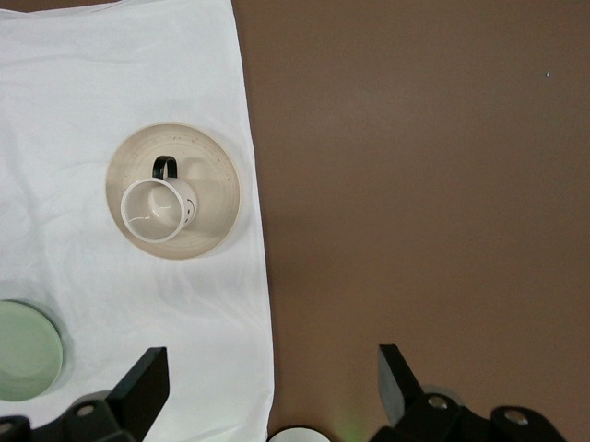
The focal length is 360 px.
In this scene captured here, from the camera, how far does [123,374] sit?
0.667 metres

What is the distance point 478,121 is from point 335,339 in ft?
1.454

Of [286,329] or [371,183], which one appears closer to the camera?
[371,183]

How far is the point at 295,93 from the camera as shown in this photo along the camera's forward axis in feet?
1.887

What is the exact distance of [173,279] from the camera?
2.070ft

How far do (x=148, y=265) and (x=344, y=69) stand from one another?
1.539 feet

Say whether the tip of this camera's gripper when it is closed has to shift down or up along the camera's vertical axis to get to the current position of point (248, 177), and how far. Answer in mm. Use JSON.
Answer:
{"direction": "up", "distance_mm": 135}

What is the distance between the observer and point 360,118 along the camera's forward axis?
57.7cm

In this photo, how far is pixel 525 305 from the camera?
620 mm

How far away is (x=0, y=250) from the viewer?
2.076ft

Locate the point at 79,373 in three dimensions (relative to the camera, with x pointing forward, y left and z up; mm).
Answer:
(670, 413, -287)

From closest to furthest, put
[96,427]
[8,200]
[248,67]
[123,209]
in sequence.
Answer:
[96,427] < [123,209] < [248,67] < [8,200]

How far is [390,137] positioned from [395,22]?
17.6 centimetres

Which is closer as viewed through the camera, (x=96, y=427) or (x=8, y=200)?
(x=96, y=427)

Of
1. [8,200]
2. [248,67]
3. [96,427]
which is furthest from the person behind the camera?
[8,200]

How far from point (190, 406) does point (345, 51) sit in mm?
690

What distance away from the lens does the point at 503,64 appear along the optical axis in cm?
55.6

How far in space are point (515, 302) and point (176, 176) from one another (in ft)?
2.041

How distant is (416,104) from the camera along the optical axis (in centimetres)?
57.1

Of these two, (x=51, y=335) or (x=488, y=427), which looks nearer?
(x=488, y=427)

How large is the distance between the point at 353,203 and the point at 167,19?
16.59 inches

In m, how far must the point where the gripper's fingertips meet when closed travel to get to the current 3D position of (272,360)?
0.527

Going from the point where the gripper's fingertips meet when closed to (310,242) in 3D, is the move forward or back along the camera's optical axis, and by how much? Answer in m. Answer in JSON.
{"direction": "forward", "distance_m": 0.451}

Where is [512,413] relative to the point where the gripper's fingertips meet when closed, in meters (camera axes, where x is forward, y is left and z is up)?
(-0.068, -0.069, 0.008)

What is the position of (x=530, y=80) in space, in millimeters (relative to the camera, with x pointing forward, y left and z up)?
(558, -368, 224)

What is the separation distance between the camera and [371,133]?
22.86 inches

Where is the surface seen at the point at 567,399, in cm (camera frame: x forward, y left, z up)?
(64.7, -49.4, -32.4)
